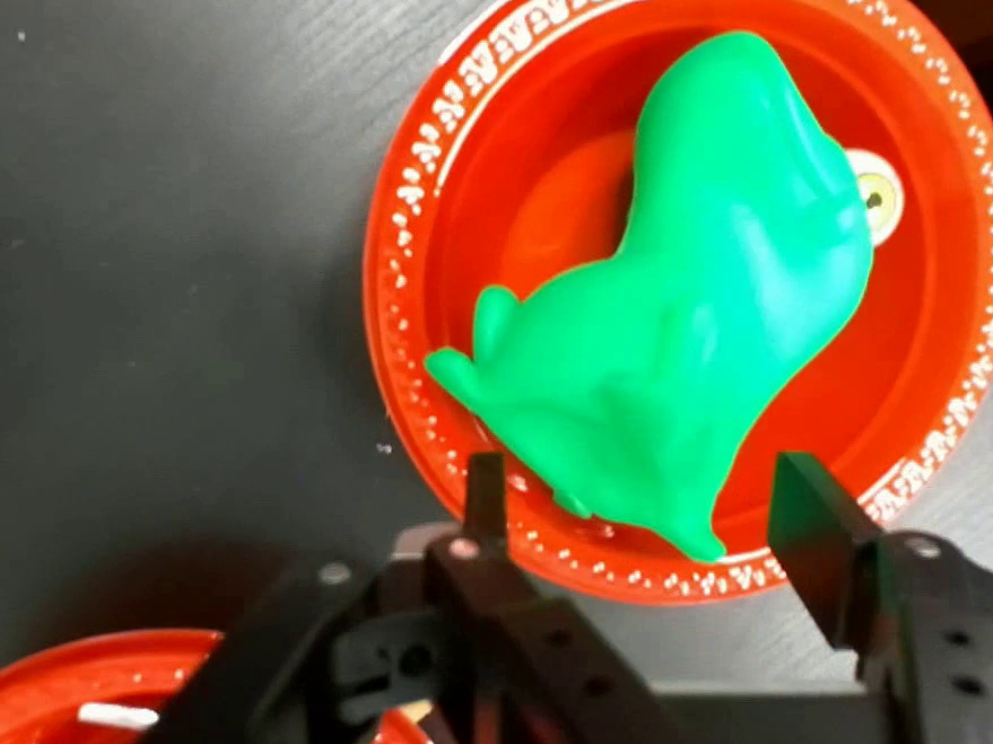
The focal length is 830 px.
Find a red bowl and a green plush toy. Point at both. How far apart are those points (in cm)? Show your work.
Red bowl: at (536, 230), depth ≈ 25.2 cm
Green plush toy: at (705, 295), depth ≈ 19.3 cm
Difference across the image ≈ 4.5 cm
Depth difference = 25.2 - 19.3 = 5.9 cm
Distance = √(difference across the image² + depth difference²) = √(4.5² + 5.9²) = 7.4 cm
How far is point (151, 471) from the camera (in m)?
0.257
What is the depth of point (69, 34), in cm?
22.7
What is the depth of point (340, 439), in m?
0.263
